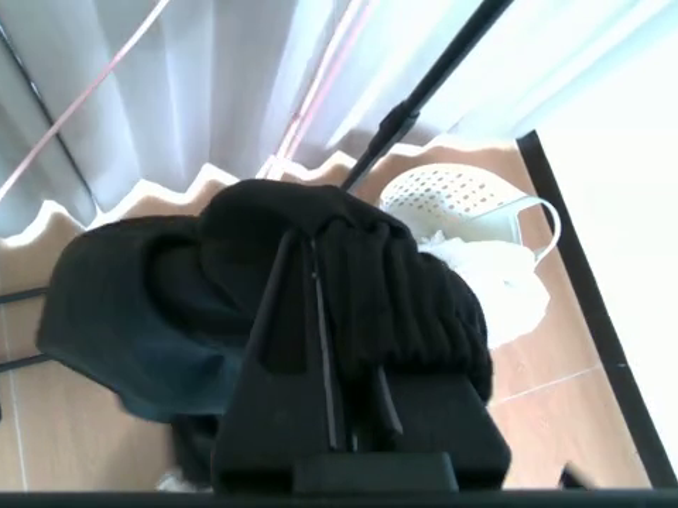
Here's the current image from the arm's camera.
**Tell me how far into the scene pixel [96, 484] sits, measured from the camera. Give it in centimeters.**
Around 104.0 cm

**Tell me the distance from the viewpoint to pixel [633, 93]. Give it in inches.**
Around 52.8 in

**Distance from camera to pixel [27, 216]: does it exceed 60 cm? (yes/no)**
Yes

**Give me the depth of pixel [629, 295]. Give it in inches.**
Around 57.9 in

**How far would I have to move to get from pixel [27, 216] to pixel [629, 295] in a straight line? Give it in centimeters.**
Around 171.5 cm

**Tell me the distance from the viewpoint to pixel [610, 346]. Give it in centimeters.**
Around 153.8 cm

